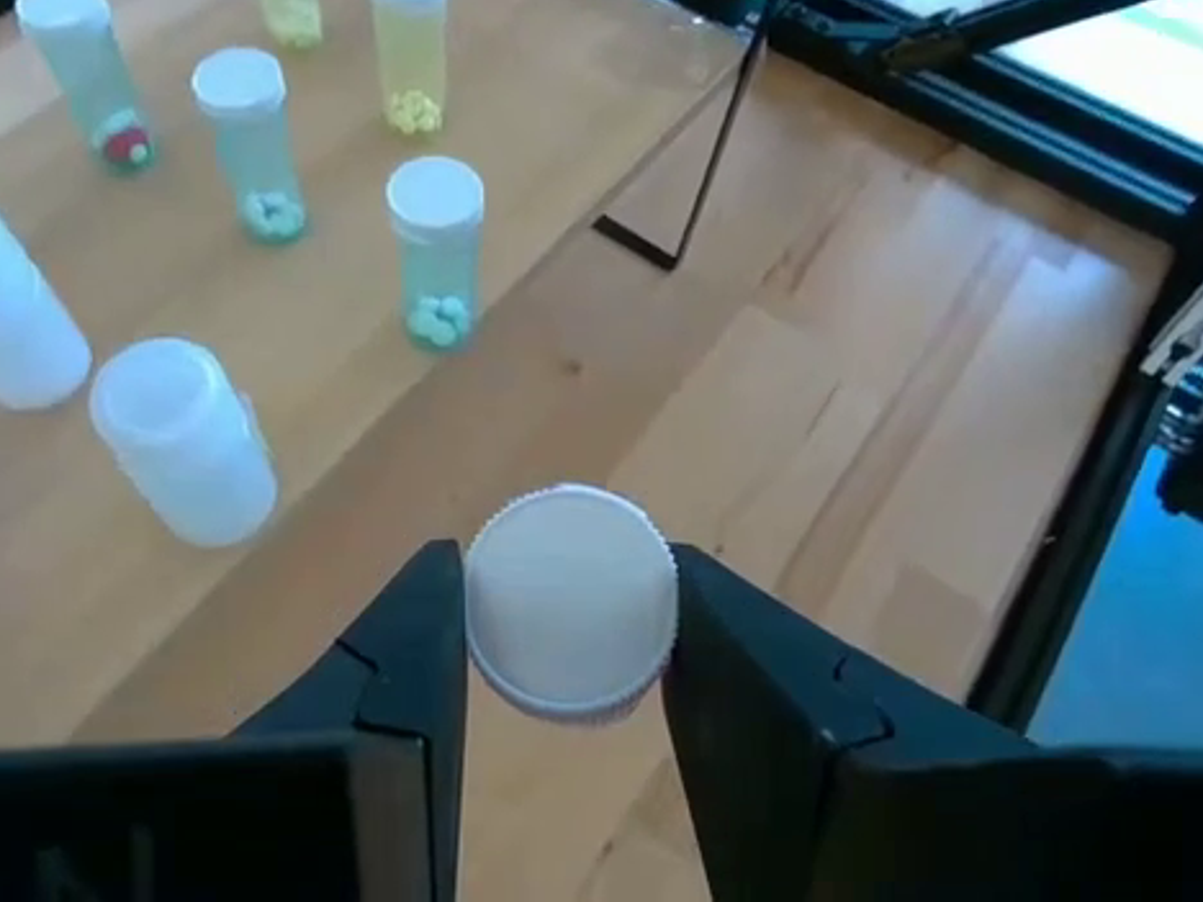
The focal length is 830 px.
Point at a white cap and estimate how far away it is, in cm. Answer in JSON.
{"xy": [571, 569], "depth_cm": 9.9}
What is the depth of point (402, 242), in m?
0.233
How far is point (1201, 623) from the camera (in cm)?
125.2
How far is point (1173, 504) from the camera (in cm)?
61.7
